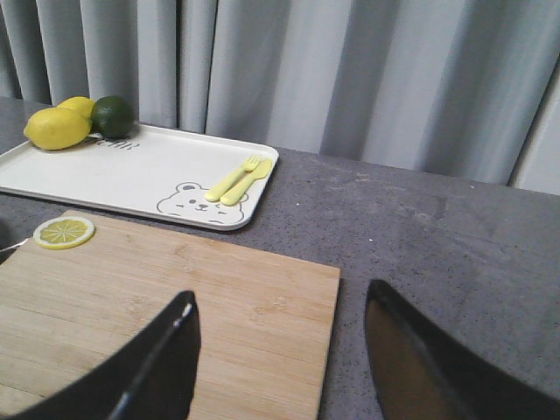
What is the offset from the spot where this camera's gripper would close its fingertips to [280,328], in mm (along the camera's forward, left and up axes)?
(262, 0, -81)

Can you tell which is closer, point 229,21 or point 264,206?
point 264,206

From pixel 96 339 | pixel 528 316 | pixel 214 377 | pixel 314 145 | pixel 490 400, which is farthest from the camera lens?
pixel 314 145

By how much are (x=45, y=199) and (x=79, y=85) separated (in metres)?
0.400

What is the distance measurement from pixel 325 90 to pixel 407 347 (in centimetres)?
69.1

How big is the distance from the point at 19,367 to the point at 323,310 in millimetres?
249

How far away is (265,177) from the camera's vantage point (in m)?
0.653

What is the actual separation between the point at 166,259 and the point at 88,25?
52.1 centimetres

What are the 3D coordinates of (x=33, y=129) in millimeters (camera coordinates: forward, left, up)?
(634, 355, 103)

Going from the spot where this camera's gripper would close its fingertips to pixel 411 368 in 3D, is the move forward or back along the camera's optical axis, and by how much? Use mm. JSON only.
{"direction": "back", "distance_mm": 37}

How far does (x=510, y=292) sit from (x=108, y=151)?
1.930 feet

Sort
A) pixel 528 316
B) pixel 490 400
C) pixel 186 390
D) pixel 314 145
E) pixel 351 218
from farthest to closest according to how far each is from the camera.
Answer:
pixel 314 145
pixel 351 218
pixel 528 316
pixel 186 390
pixel 490 400

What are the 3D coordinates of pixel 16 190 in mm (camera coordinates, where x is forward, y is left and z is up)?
(540, 325, 12)

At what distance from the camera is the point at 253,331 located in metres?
0.373

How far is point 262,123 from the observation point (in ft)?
2.698

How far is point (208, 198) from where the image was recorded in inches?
22.87

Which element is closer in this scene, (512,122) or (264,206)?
(264,206)

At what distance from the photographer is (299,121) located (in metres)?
0.786

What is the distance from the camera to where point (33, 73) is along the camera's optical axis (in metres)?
0.847

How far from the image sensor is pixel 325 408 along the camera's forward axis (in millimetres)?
332

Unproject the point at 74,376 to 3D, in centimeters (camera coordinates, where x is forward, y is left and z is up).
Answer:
(32.1, 14.9, -13.0)

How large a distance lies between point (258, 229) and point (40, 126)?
1.196 ft

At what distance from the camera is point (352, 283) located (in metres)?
0.467

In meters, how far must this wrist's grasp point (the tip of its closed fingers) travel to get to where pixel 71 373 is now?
0.277

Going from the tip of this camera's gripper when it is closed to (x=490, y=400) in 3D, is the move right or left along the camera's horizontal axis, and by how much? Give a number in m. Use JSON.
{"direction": "right", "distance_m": 0.028}

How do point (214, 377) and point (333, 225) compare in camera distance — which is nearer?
point (214, 377)

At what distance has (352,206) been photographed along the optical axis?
617 millimetres
